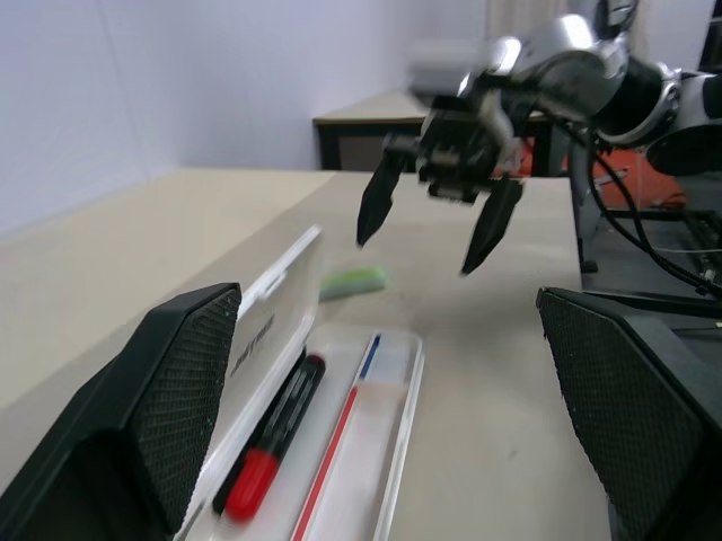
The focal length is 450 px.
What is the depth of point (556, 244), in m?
0.487
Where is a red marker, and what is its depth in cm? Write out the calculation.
Location: (262, 462)
Opposite edges: (263, 431), (289, 443)
Span in the image = √((289 − 263)² + (443 − 431)²) = 29 px
Actual span ≈ 1.6 cm
Depth = focal length × actual span / span in the image = 450 × 1.6 / 29 = 24.8 cm
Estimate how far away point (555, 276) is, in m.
0.420
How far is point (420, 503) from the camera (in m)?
0.220
